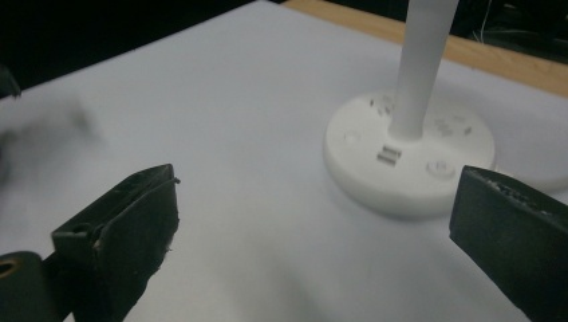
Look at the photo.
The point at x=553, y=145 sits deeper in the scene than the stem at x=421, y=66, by 56 millimeters.
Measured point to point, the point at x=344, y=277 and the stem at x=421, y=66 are 133 millimeters apart.
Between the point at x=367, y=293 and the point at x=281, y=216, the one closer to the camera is the point at x=367, y=293.
